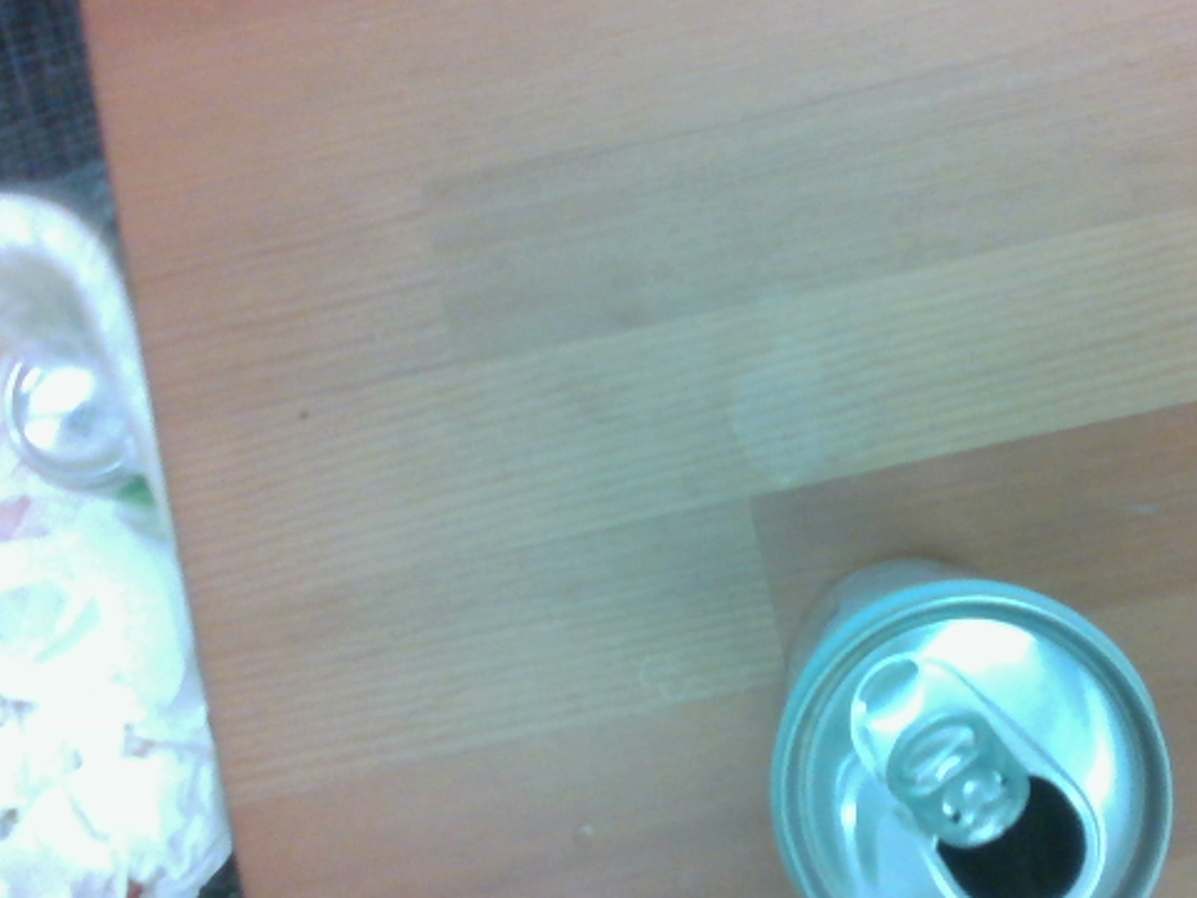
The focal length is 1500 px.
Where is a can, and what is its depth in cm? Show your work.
Position in the image: (976, 767)
Edge pixels: (775, 751), (1169, 821)
Size in pixels = sqrt((1169 - 775)**2 + (821 - 751)**2) = 400 px
True size ~ 5.6 cm
Depth = focal length * true size / size in pixels = 1500 * 5.6 / 400 = 21.0 cm
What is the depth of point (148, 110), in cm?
35.0
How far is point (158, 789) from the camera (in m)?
0.511
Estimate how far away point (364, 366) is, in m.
0.347
